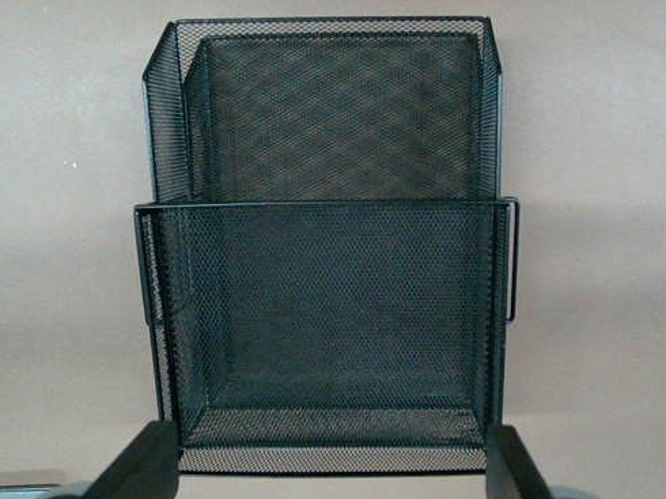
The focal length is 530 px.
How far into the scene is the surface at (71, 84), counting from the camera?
Somewhere near 49 cm.
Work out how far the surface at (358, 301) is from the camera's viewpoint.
The camera is 49 cm from the surface at (358, 301).
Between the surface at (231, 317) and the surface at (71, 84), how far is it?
Approximately 26 cm.
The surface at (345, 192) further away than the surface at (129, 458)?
yep
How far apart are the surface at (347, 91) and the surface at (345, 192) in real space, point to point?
They're about 9 cm apart.
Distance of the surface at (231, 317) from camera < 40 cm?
nope
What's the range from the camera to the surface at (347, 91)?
Roughly 47 cm.
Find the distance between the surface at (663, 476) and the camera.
Looks like 52 cm.
